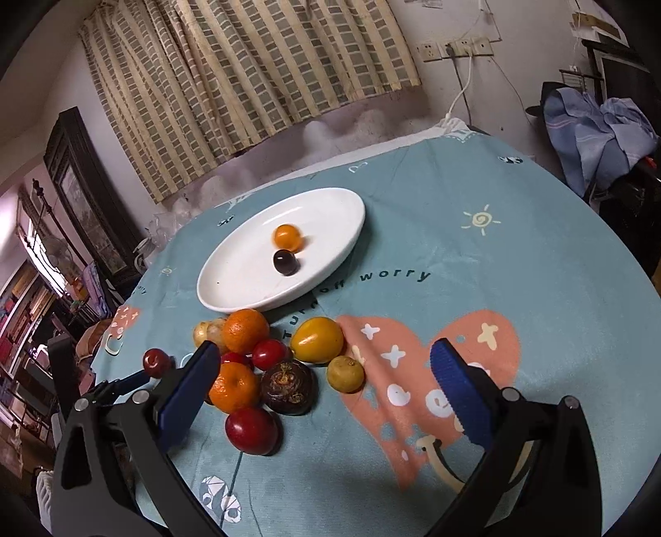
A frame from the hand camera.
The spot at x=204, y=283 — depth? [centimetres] 33.7cm
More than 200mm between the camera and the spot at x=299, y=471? No
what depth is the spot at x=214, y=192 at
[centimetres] 121.0cm
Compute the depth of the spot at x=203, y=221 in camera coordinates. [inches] 26.8in
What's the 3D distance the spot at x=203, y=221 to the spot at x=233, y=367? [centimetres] 61.7cm
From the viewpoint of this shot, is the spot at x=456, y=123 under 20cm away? No
